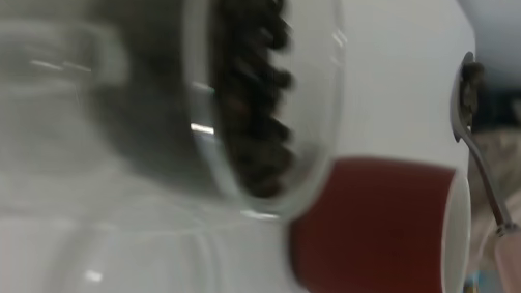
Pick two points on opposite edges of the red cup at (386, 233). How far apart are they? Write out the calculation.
True span ≈ 10.8 cm
Edges: (291, 229), (468, 238)
Apparent span = √((468 − 291)² + (238 − 229)²) = 177 px
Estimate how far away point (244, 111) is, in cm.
16.5
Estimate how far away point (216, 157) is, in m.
0.14
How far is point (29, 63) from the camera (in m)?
0.18
